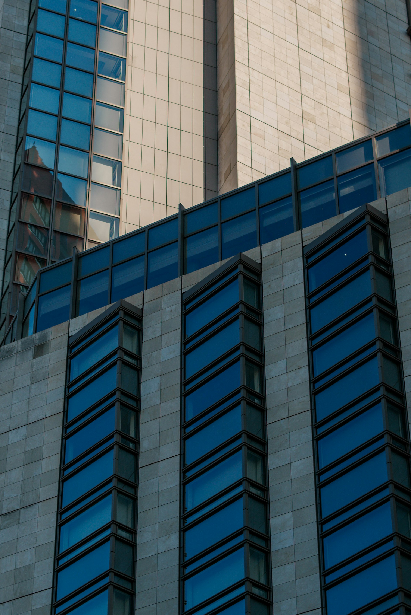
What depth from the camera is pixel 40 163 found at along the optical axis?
254 feet

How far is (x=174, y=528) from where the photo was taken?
52360mm

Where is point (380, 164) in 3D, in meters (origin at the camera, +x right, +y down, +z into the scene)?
(7.20, -5.92, 57.90)

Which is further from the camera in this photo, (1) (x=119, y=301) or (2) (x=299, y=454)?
(1) (x=119, y=301)

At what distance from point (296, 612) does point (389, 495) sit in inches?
200

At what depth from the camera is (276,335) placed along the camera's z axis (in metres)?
55.0

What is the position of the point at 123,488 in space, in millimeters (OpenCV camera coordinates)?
(-3171, 7012, 54325)

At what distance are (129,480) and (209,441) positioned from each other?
12.3 feet

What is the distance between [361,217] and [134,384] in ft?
38.3

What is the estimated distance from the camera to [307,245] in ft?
186

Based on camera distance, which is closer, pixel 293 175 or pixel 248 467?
pixel 248 467

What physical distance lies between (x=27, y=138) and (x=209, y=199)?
1816cm

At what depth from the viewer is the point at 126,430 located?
56360 mm

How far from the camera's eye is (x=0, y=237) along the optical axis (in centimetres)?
7711

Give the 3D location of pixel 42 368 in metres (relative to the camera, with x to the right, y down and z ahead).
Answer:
(-7.16, 2.68, 61.76)

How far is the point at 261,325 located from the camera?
55.8m

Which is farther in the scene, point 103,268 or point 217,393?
point 103,268

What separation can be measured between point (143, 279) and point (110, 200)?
53.4ft

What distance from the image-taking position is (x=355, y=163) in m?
58.8

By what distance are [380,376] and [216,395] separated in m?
7.57

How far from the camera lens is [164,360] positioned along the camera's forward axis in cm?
5774
